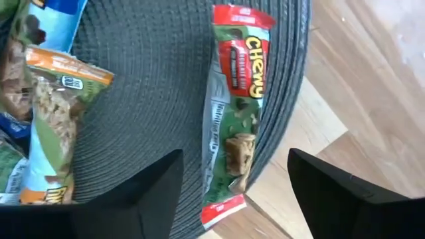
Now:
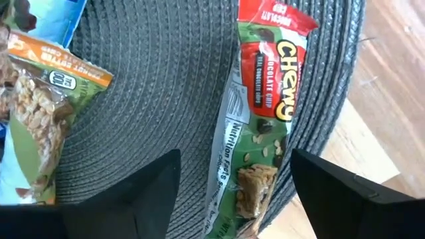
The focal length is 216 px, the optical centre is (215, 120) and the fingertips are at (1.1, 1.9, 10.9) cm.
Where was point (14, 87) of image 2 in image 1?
[34, 93]
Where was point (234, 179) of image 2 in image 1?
[222, 147]
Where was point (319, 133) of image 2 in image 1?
[285, 106]
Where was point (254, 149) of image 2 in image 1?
[236, 122]
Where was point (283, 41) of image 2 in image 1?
[250, 37]
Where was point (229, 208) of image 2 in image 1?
[221, 170]
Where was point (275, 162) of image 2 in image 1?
[253, 130]
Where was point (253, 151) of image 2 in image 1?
[235, 124]
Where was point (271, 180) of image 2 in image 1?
[251, 144]
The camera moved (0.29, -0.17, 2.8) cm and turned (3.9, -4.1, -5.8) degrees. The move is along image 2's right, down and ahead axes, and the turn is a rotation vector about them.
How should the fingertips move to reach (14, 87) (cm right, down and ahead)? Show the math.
Same point in image 1: (34, 93)
Lens distortion: small
With the camera's turn undone = (34, 93) rotated by (-3.9, 4.1, 5.8) degrees = (63, 93)
Shift in x = 63 - 14 = 49 px
Pixels from centre = 63 - 215 = -152 px
Depth = (focal length * move right - pixels from centre * move ahead) / shift = (216 * 0.29 - (-152) * 2.8) / 49 = (62.64 - (-425.6)) / 49 = 488.24 / 49 = 10.0 cm
Right of the camera = (x - centre x) * depth / focal length = (14 - 215) * 10.0 / 216 = -9.3 cm
Down from the camera = (y - centre y) * depth / focal length = (87 - 120) * 10.0 / 216 = -1.5 cm
From the fingertips = (right, down, depth) - fingertips = (-9.3, -1.5, 10.0) - (1.1, 1.9, 10.9) = (-10.4, -3.4, -0.9) cm
Between the fingers? no
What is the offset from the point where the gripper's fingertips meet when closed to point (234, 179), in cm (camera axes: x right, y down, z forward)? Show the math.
Same point in image 1: (222, 147)
Lens distortion: small
With the camera's turn undone = (222, 147) rotated by (-3.9, 4.1, 5.8) degrees = (234, 164)
Shift in y = 164 - 179 = -15 px
Pixels from centre = 164 - 120 = 44 px
Depth = (focal length * move down - pixels from centre * move ahead) / shift = (216 * (-0.17) - 44 * 2.8) / (-15) = (-36.72 - 123.2) / (-15) = -159.92 / (-15) = 10.7 cm
Right of the camera = (x - centre x) * depth / focal length = (234 - 215) * 10.7 / 216 = 0.9 cm
Down from the camera = (y - centre y) * depth / focal length = (179 - 120) * 10.7 / 216 = 2.9 cm
From the fingertips = (right, down, depth) - fingertips = (0.9, 2.9, 10.7) - (1.1, 1.9, 10.9) = (-0.2, 1.0, -0.2) cm
Between the fingers? yes
